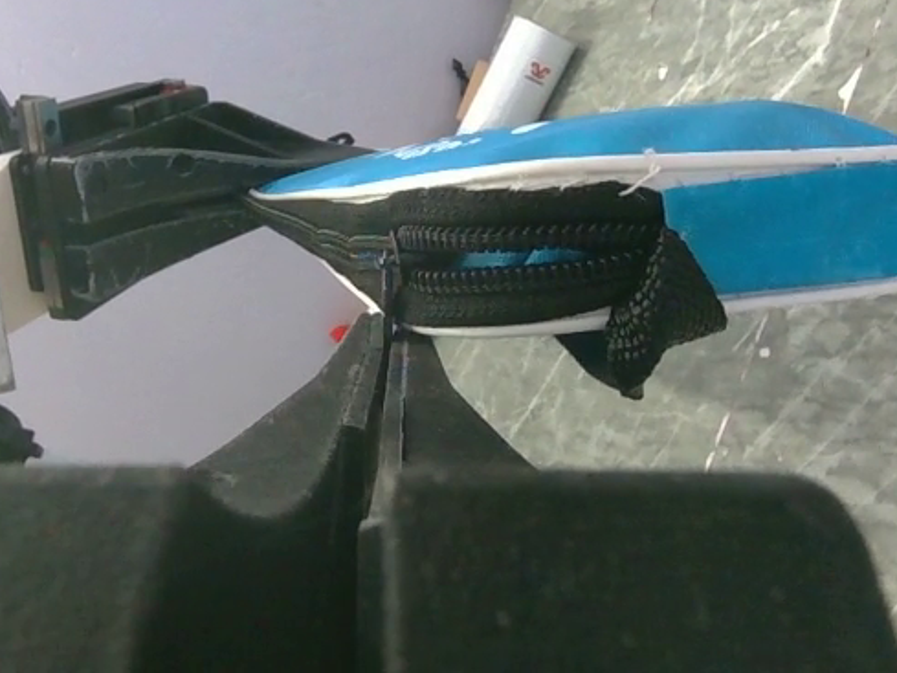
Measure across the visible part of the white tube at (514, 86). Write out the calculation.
Real size ≈ 6.1 cm
Edges: (487, 73), (546, 103)
Size in pixels = sqrt((546 - 487)^2 + (103 - 73)^2) = 66 px
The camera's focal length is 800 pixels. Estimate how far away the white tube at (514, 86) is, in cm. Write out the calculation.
Depth = focal length * real size / size in pixels = 800 * 6.1 / 66 = 73.9 cm
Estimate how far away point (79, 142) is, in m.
0.284
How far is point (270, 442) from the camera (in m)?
0.085
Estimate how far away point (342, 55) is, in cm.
90.5
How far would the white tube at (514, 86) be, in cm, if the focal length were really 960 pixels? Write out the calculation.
Depth = focal length * real size / size in pixels = 960 * 6.1 / 66 = 88.7 cm
